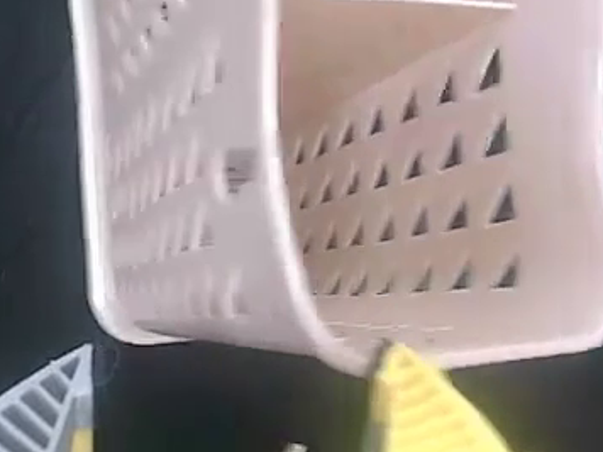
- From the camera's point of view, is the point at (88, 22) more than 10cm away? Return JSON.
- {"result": true}
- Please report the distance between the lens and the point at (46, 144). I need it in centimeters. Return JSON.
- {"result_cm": 26}
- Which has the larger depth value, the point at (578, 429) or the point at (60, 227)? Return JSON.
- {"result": "point at (578, 429)"}
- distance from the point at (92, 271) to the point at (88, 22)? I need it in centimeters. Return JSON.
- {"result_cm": 9}
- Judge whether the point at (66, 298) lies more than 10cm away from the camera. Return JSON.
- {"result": true}
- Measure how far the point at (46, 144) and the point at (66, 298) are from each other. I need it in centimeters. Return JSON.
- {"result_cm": 5}
